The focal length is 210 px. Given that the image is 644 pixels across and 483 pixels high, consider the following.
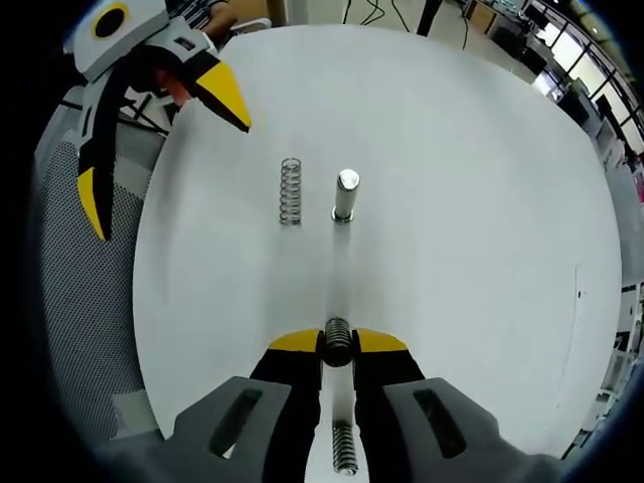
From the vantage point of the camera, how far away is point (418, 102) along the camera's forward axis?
0.634 ft

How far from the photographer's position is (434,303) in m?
0.145

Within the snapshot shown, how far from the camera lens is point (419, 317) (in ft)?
0.469

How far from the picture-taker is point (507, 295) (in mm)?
145

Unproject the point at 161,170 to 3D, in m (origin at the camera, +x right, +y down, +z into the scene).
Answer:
(-0.191, -0.077, 0.176)

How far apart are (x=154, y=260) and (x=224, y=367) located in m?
0.120

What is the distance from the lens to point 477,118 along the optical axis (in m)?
0.193

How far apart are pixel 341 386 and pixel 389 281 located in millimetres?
89

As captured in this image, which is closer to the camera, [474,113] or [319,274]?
[319,274]

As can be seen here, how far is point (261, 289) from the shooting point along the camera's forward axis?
0.486 ft

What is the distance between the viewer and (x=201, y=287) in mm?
148

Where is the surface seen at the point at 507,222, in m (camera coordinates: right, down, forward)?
(0.180, -0.016, 0.161)

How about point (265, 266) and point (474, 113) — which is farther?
point (474, 113)

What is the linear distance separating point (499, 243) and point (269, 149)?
0.765 ft

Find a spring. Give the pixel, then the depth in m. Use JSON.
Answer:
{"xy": [338, 342], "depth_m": 0.104}

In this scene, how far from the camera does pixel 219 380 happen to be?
0.424 feet

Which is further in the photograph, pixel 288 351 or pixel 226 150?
pixel 226 150

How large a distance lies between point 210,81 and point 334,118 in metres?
0.130
